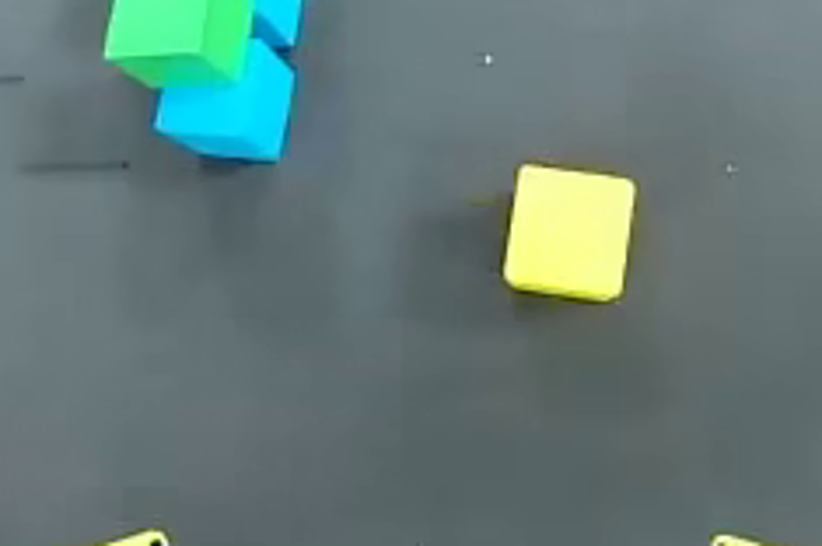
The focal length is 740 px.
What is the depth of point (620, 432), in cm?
20.9
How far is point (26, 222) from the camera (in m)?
0.24
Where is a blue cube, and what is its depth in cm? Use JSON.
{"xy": [236, 120], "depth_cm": 20.1}
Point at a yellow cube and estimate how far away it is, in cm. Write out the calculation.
Position in the image: (568, 218)
Edges: (560, 296), (577, 172)
Size in pixels = √((577 − 560)² + (296 − 172)²) = 125 px
Real size ≈ 3.2 cm
Depth = focal length × real size / size in pixels = 740 × 3.2 / 125 = 18.9 cm
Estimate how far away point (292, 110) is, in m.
0.23
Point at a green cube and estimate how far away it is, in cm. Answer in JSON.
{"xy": [180, 19], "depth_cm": 17.4}
